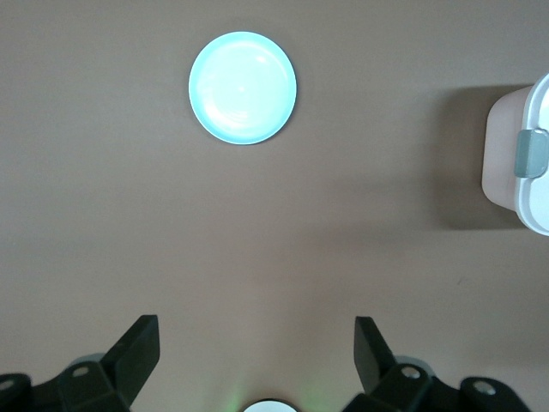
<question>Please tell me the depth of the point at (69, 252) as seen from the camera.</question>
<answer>25.7 in</answer>
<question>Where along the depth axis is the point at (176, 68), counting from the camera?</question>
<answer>22.9 in</answer>
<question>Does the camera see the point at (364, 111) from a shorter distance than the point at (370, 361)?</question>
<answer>no</answer>
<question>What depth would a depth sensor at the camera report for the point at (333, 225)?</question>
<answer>24.8 in</answer>
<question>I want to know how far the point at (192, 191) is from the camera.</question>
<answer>24.6 in</answer>
